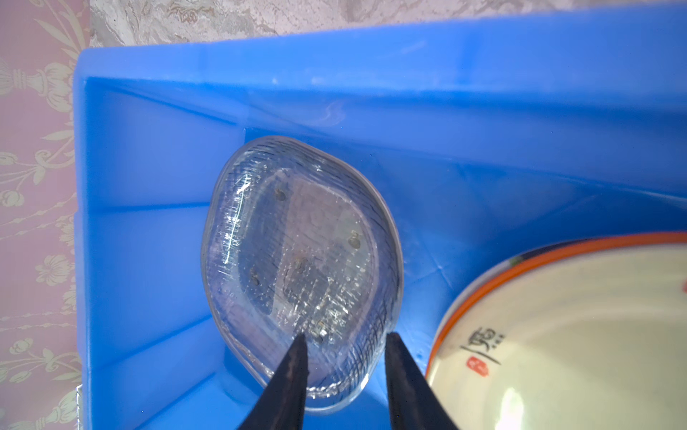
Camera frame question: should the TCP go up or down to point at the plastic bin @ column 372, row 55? Up.
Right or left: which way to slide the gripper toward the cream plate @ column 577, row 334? Right.
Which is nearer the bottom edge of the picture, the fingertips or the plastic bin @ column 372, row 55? The fingertips.
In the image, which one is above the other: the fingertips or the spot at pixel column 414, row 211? The spot at pixel column 414, row 211.
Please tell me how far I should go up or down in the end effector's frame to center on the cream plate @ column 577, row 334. Up by 0.4 inches.
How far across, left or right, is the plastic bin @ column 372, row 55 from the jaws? Right by 0.2 inches.
